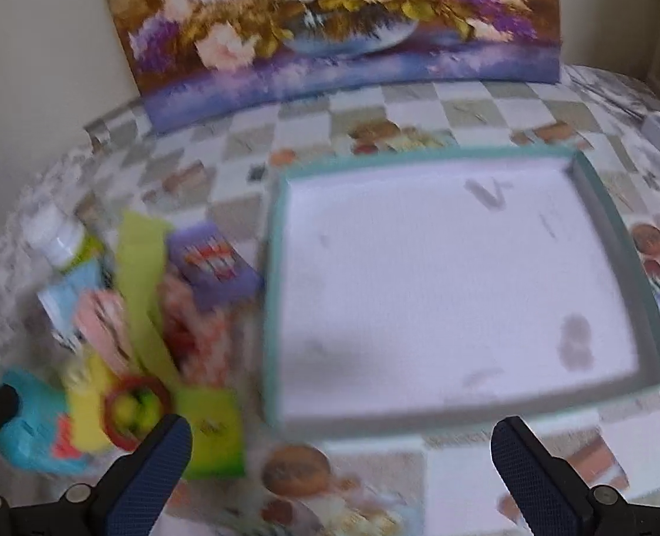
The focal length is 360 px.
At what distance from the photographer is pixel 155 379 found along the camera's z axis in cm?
22.3

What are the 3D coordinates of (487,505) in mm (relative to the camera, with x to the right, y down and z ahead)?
(101, 149, 178)

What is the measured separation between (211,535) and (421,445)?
0.168 m

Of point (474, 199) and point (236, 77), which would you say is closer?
point (474, 199)

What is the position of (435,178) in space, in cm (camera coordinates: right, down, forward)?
(9.8, -8.5, 32.0)

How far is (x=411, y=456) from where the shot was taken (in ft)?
0.680

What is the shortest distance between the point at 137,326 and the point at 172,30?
1.312 ft

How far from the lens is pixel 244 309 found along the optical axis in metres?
0.293

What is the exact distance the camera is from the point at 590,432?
183 mm

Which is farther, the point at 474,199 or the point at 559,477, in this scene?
the point at 474,199

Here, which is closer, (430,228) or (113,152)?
(430,228)

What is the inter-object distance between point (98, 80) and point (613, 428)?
840 millimetres

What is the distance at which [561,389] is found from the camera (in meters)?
0.203

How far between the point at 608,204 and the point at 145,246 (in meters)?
0.396

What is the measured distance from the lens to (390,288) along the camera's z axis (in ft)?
0.891

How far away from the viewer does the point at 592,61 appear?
0.403 meters

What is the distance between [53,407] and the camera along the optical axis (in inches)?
8.52
